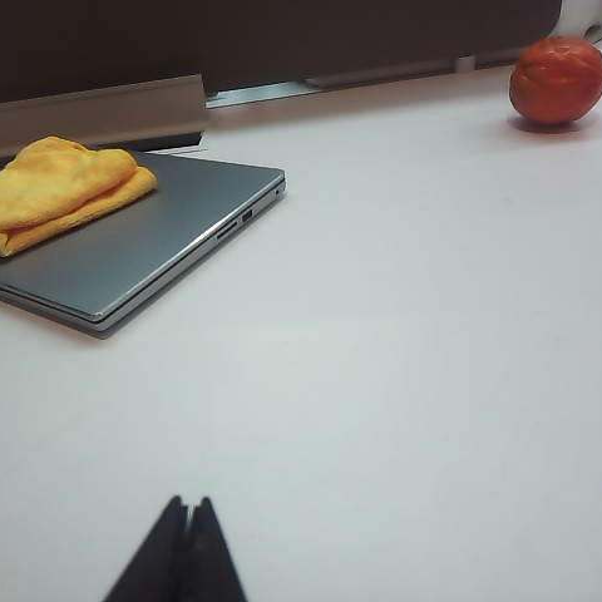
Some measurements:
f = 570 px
the laptop at pixel (92, 275) left/right of gripper: left
fingertip plane to the laptop at pixel (92, 275): 0.283 metres
